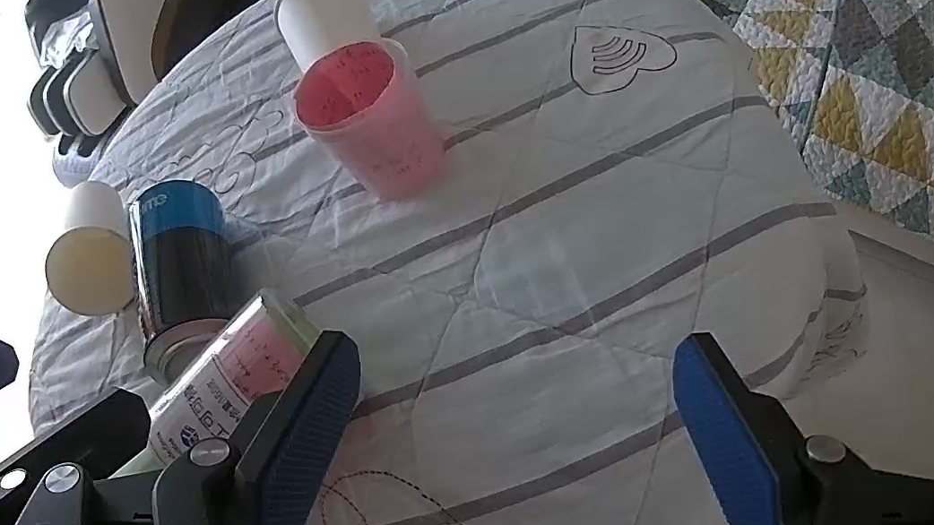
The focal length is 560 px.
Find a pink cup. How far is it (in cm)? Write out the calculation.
Position in the image: (372, 117)
Edge pixels: (323, 144), (423, 101)
Apparent span = √((423 − 323)² + (144 − 101)²) = 109 px
Physical span ≈ 5.4 cm
Distance from the camera = focal length × physical span ÷ apparent span = 560 × 5.4 ÷ 109 = 27.7 cm
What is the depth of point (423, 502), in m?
0.207
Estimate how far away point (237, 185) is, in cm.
34.2
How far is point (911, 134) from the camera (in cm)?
61.1
